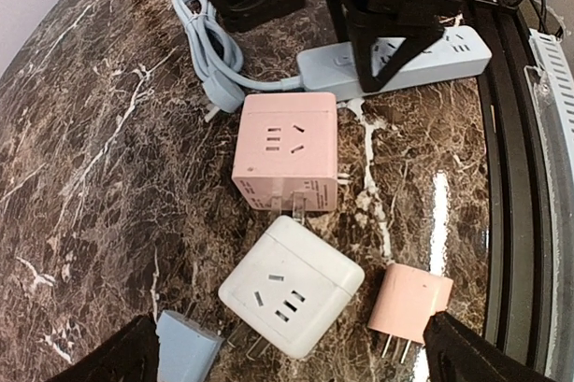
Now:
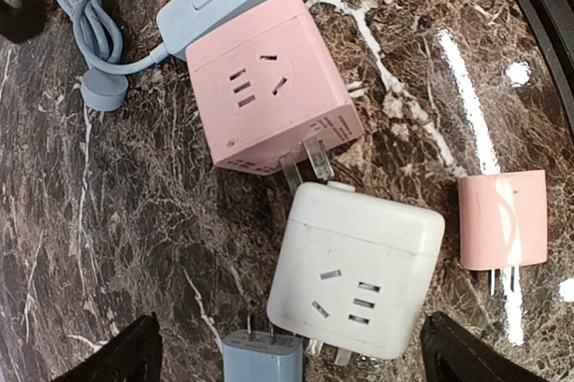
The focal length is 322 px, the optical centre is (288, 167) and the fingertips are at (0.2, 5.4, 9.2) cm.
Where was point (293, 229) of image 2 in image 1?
[264, 239]
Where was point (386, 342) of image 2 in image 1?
[294, 340]
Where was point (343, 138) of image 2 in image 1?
[319, 206]
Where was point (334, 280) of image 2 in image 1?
[277, 282]
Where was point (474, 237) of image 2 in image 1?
[383, 306]
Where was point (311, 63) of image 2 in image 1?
[323, 145]
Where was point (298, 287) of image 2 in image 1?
[251, 277]
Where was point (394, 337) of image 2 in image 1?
[301, 339]
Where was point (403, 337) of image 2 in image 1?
[306, 342]
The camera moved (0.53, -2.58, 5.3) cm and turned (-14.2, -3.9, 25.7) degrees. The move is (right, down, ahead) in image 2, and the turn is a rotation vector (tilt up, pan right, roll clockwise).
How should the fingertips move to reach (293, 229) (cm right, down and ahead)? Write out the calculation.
Same point in image 1: (264, 239)
Lens distortion: small
Corrected for the turn = (264, 239) rotated by (14.2, 3.9, -25.7) degrees = (301, 159)
Parallax in y = 159 − 229 = -70 px
Pixels from centre = 159 − 167 = -8 px
Depth = (focal length × move down − pixels from centre × move ahead) ÷ parallax = (322 × (-2.58) − (-8) × 5.3) ÷ (-70) = (-830.76 − (-42.4)) ÷ (-70) = -788.36 ÷ (-70) = 11.3 cm
Right of the camera = (x − centre x) × depth ÷ focal length = (293 − 288) × 11.3 ÷ 322 = 0.2 cm
Down from the camera = (y − centre y) × depth ÷ focal length = (229 − 167) × 11.3 ÷ 322 = 2.2 cm
From the fingertips = (right, down, depth) − fingertips = (0.2, 2.2, 11.3) − (0.2, 5.4, 9.2) = (0.0, -3.2, 2.1) cm
Between the fingers? no
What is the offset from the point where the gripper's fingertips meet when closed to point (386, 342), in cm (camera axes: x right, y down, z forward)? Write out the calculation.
Same point in image 1: (294, 340)
Lens distortion: significant, but it mostly cancels in the depth
Corrected for the turn = (294, 340) rotated by (14.2, 3.9, -25.7) degrees = (366, 229)
Parallax in y = 229 − 342 = -113 px
Pixels from centre = 229 − 167 = 62 px
Depth = (focal length × move down − pixels from centre × move ahead) ÷ parallax = (322 × (-2.58) − 62 × 5.3) ÷ (-113) = (-830.76 − 328.6) ÷ (-113) = -1159.36 ÷ (-113) = 10.3 cm
Right of the camera ≈ 3.6 cm
Down from the camera ≈ 6.5 cm
From the fingertips = (right, down, depth) − fingertips = (3.6, 6.5, 10.3) − (0.2, 5.4, 9.2) = (3.4, 1.1, 1.1) cm
Between the fingers? maybe
